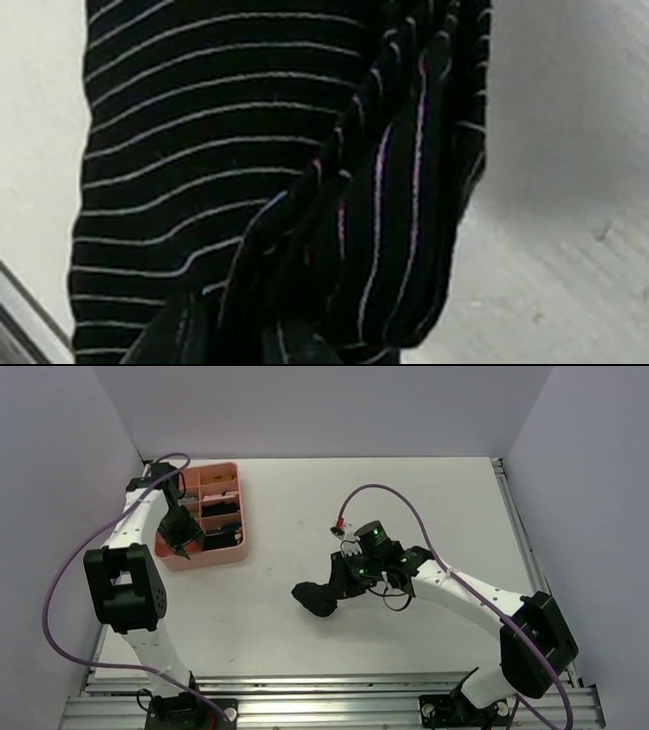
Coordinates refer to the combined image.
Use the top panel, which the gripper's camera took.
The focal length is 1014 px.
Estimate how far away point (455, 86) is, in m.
0.15
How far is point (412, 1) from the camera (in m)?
0.15
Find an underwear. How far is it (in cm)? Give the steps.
Position in the image: (272, 124)
Opposite edges: (83, 77), (486, 94)
Size in the image = sqrt((486 - 83)**2 + (94 - 77)**2) = 403 px
True size ~ 6.1 cm
Depth = focal length * true size / size in the image = 1014 * 6.1 / 403 = 15.3 cm
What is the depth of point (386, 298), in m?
0.14
